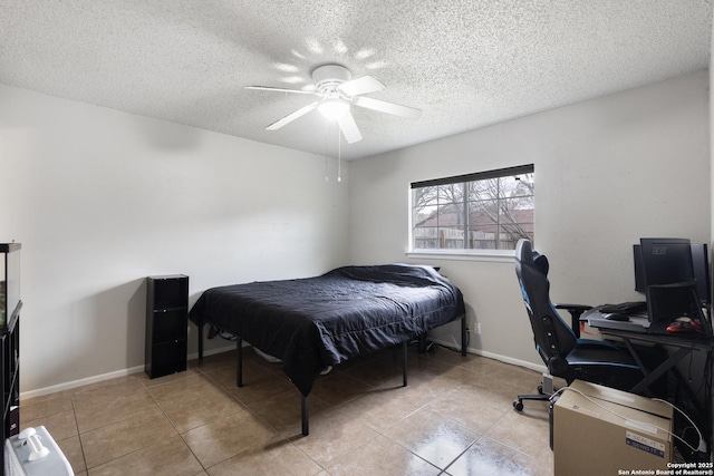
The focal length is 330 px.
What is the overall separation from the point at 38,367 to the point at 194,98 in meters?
2.49

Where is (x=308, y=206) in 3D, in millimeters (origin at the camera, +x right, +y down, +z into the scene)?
(-662, -426, 4504)

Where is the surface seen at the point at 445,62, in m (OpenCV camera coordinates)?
(0.60, -1.19, 2.23)

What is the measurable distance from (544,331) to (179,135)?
12.0 ft

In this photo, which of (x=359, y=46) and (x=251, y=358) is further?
(x=251, y=358)

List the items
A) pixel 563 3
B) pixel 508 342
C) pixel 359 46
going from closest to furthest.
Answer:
pixel 563 3, pixel 359 46, pixel 508 342

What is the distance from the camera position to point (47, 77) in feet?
7.97

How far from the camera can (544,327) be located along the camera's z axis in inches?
78.6

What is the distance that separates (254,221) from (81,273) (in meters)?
1.68

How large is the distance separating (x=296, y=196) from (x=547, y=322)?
3249 millimetres

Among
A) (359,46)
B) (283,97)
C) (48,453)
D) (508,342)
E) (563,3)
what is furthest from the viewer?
(508,342)

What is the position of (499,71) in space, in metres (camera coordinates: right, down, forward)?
(1.01, -1.18, 2.35)

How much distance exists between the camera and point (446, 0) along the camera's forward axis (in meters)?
1.64

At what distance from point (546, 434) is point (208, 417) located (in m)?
2.23

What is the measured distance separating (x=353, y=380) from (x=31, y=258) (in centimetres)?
277

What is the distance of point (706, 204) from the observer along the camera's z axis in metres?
2.29

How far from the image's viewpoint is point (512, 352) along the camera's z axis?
128 inches

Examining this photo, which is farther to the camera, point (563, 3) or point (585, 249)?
point (585, 249)

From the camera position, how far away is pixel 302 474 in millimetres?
1734

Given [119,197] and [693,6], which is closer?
[693,6]

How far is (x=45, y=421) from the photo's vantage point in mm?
2223

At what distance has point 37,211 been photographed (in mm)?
2637

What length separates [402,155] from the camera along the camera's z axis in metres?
4.30
